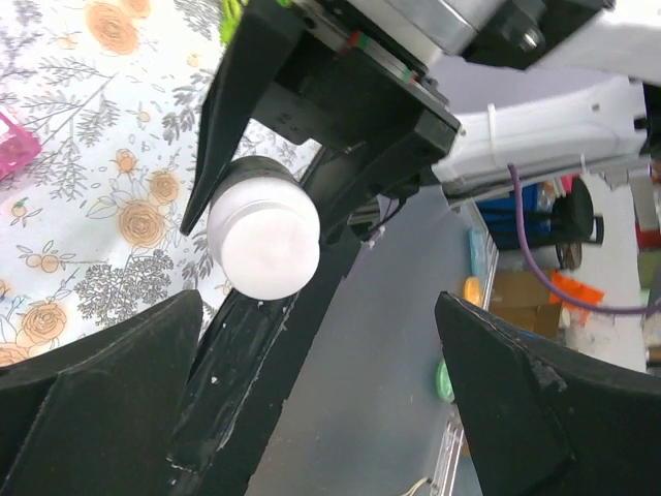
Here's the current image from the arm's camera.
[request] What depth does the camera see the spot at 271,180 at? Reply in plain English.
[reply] As far as I can tell, the spot at 271,180 is 174 millimeters from the camera.
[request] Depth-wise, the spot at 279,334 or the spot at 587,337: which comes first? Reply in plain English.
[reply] When the spot at 279,334 and the spot at 587,337 are compared by distance to the camera, the closer is the spot at 279,334.
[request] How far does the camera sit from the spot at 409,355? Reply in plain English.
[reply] In camera coordinates, the spot at 409,355 has a depth of 656 millimeters.
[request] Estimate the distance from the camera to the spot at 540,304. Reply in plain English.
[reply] The spot at 540,304 is at a depth of 2112 millimeters.
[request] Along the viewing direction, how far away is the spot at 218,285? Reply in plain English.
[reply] The spot at 218,285 sits 400 millimeters from the camera.
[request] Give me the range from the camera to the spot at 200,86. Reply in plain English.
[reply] The spot at 200,86 has a depth from the camera of 410 millimeters.
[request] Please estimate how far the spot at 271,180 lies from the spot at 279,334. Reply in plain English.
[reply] The segment joining the spot at 271,180 and the spot at 279,334 has a length of 303 millimeters.
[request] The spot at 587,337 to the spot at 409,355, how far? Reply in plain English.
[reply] The spot at 587,337 and the spot at 409,355 are 1922 millimeters apart.
